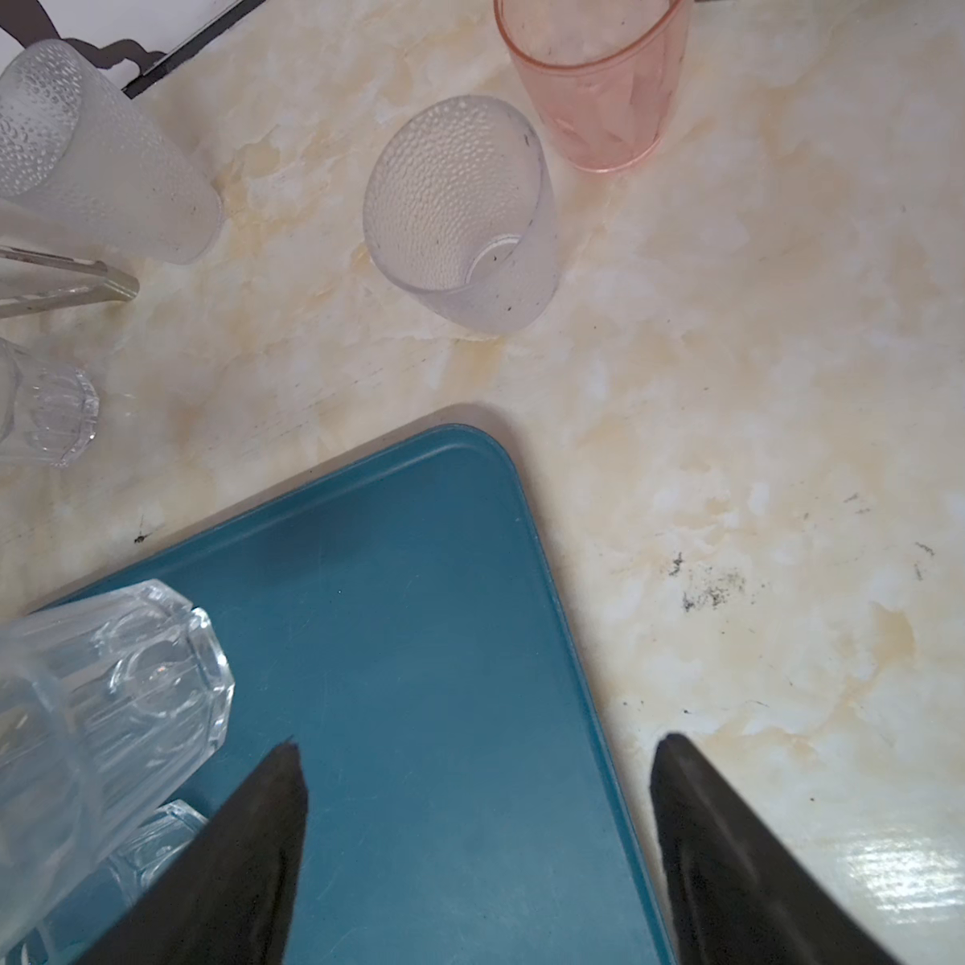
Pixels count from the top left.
Input: I'm trying to aim at the frosted tumbler located at (x=78, y=158) — tell me the sideways and up/down shift. Round it. Reply in plain English.
Output: Relative to where the gripper currently aims, the frosted tumbler located at (x=78, y=158) lies 8 in left and 4 in up.
Input: Is the gripper to the left of the teal tray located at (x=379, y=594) in the image? Reply YES or NO.
Output: NO
Input: Approach-axis distance from fingertips to the teal tray, please. Round it. Reply in plain English.
Output: Only counting the approach direction, the teal tray is forward of the fingertip plane by 6 in.
Input: What forward advance puts the fingertips level with the frosted tumbler located at (x=78, y=158)? Round it. Reply in plain English.
Output: The approach-axis offset between the TCP and the frosted tumbler located at (x=78, y=158) is 9 in.
